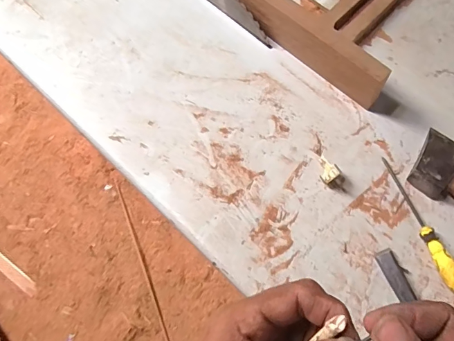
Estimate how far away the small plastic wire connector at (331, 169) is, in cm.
62.2
